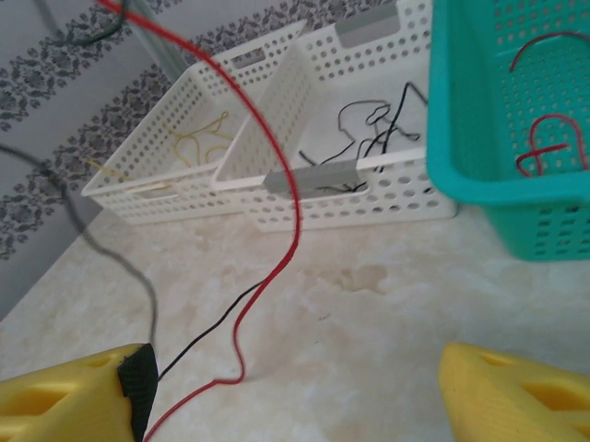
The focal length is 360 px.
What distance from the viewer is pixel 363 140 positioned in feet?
1.345

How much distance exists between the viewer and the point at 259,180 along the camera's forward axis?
29.8cm

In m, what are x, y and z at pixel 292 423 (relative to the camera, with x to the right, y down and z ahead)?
(-0.002, 0.133, 0.241)

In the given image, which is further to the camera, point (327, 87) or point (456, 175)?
point (327, 87)

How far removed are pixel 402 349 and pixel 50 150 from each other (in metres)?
0.649

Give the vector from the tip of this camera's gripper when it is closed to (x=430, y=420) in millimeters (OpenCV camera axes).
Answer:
(77, 78, 114)

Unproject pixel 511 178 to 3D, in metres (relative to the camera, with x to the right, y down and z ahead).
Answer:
(0.171, -0.037, 0.285)

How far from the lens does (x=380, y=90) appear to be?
0.463 meters

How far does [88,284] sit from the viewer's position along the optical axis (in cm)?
47.8

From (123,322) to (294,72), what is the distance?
373 millimetres

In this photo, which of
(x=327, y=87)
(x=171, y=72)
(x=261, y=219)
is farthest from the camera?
(x=171, y=72)

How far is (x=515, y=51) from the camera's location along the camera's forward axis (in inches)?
15.21

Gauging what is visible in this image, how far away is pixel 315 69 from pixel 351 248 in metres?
0.308

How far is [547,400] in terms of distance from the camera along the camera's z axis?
2.83 inches

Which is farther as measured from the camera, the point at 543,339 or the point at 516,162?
the point at 516,162

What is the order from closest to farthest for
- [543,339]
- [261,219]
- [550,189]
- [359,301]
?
[550,189], [543,339], [359,301], [261,219]

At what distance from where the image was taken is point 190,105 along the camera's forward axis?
0.658 meters

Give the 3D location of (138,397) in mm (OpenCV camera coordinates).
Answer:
(-38, 41, 86)

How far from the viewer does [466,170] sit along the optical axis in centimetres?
21.0

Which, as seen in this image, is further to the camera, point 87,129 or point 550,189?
point 87,129

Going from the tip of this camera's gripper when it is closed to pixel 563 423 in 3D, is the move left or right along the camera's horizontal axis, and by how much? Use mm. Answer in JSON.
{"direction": "right", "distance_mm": 42}

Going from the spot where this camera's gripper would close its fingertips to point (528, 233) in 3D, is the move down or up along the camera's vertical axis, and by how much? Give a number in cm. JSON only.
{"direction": "up", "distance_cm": 3.1}

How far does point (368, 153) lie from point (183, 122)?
1.264 feet

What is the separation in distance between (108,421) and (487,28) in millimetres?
469

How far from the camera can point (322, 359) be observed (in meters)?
0.262

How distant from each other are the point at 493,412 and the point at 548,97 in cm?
35.5

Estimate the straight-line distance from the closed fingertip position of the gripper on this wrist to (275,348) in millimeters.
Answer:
203
